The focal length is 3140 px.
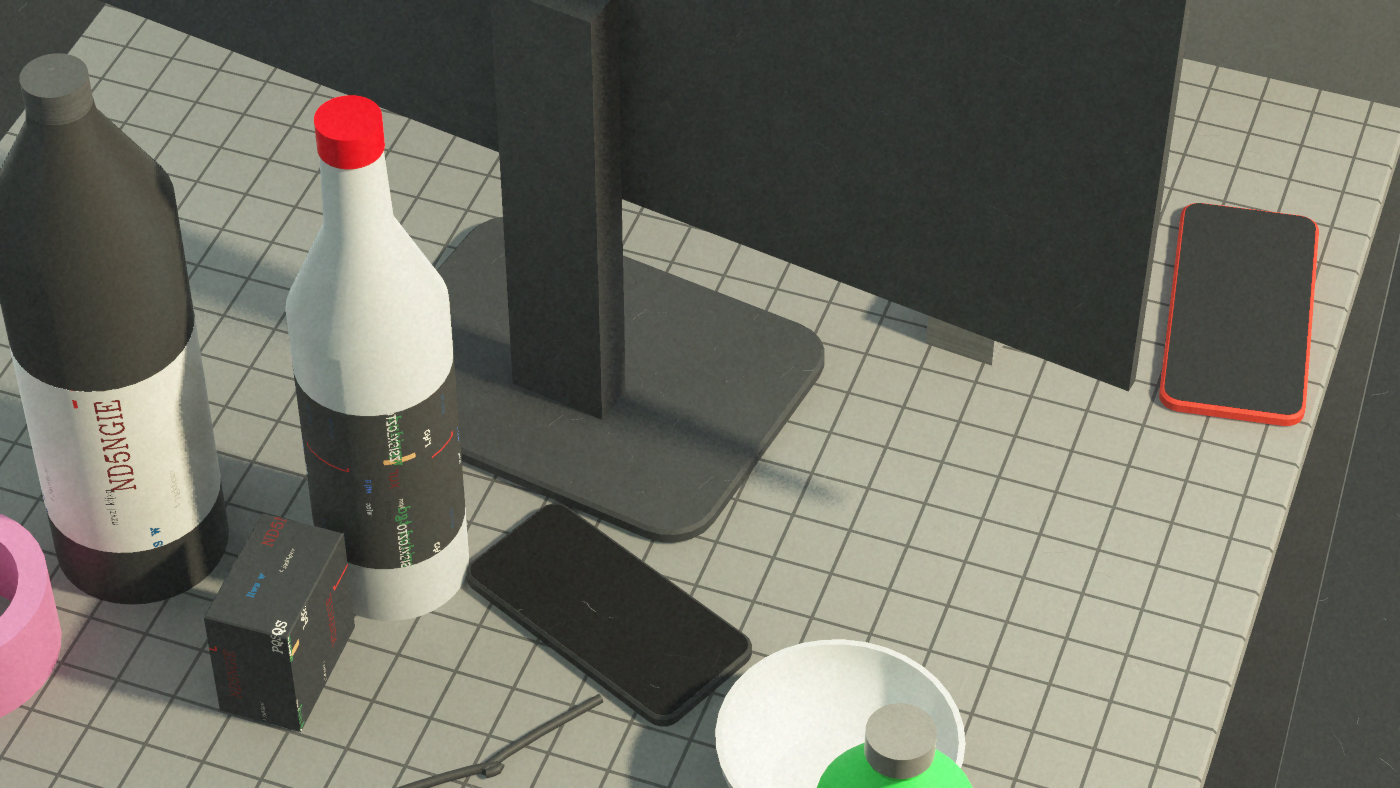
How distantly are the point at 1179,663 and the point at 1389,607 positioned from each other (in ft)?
3.88

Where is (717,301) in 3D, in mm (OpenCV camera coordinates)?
(10, -50, 1715)

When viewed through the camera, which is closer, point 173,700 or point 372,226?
point 372,226

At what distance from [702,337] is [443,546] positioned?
0.22 m

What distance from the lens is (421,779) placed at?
4.923 feet

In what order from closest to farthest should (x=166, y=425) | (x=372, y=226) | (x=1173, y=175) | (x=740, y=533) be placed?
(x=372, y=226) < (x=166, y=425) < (x=740, y=533) < (x=1173, y=175)

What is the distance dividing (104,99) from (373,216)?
0.49 metres

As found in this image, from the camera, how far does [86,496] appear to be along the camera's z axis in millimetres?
1523

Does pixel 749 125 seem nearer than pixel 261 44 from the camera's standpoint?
Yes

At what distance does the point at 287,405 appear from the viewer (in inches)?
65.93

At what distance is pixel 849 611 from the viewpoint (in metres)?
1.58

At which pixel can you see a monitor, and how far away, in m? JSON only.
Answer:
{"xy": [768, 151], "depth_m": 1.496}

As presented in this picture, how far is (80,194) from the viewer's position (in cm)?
140.1

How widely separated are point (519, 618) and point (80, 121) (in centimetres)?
34.5

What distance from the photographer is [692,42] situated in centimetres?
147.3

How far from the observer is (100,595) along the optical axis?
157.9 centimetres

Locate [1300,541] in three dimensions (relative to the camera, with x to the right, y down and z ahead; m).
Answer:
(0.406, 0.100, 2.125)

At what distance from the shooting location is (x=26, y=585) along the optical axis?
1.52m
